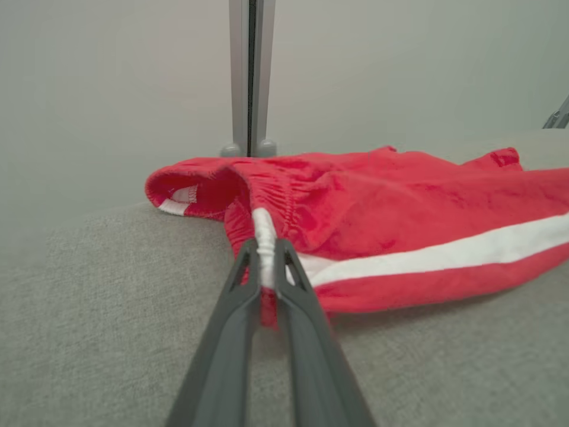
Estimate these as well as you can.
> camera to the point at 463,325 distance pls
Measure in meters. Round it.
Around 0.15 meters.
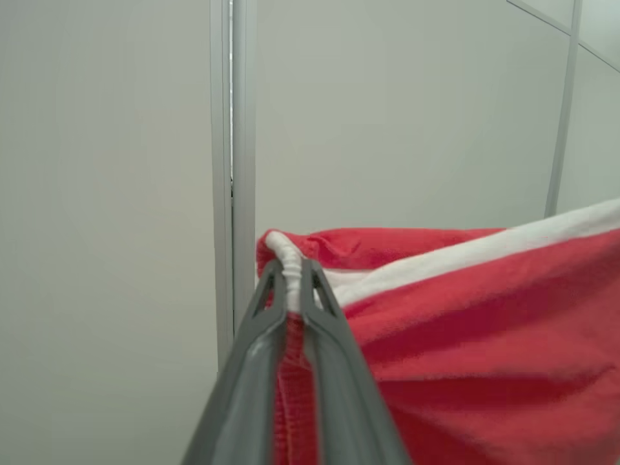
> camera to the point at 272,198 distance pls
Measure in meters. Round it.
Around 0.58 meters.
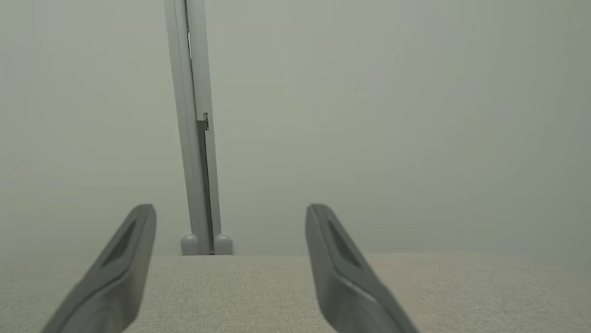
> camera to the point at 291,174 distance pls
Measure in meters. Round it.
Around 0.76 meters.
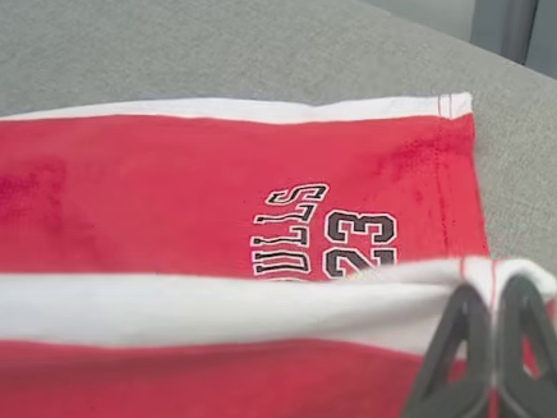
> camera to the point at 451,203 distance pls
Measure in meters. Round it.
Around 0.29 meters.
